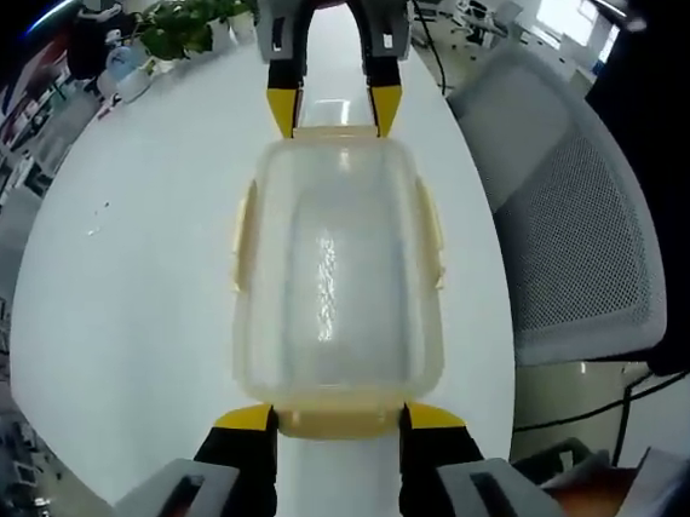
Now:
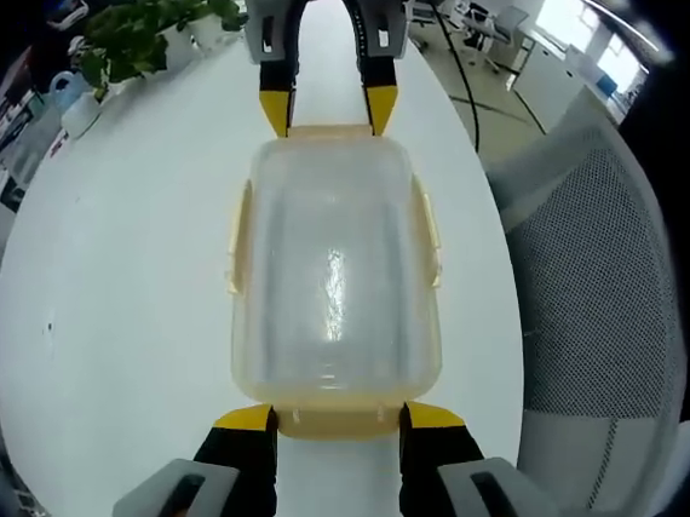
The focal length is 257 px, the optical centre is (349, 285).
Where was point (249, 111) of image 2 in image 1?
hidden
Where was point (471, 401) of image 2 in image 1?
[441, 197]
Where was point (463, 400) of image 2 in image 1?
[434, 195]
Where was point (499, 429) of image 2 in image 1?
[472, 225]
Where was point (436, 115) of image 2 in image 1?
[411, 70]
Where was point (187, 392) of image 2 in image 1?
[233, 194]
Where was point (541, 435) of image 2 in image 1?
[520, 249]
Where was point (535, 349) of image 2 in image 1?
[496, 191]
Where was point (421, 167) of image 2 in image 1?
hidden
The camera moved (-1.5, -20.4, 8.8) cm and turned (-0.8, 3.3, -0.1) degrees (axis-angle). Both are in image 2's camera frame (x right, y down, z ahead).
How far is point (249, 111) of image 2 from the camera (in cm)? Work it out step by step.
Match in image 1: hidden, so can't triangulate
Depth by eye ≈ 26.4 cm
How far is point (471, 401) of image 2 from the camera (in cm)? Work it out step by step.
Match in image 1: (441, 197)
Lens distortion: too large to triangulate
Depth by eye ≈ 18.6 cm
